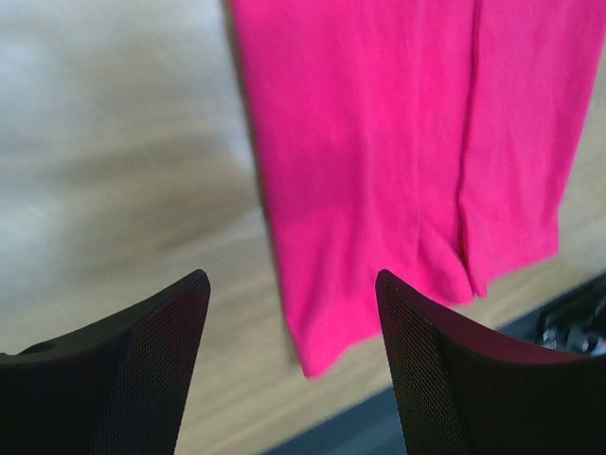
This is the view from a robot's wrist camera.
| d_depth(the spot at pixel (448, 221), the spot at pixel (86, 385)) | 19.5 cm |
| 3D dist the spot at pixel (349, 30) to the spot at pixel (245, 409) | 23.6 cm |
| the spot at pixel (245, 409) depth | 24.8 cm |
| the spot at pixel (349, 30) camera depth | 17.9 cm |
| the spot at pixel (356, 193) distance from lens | 21.6 cm |
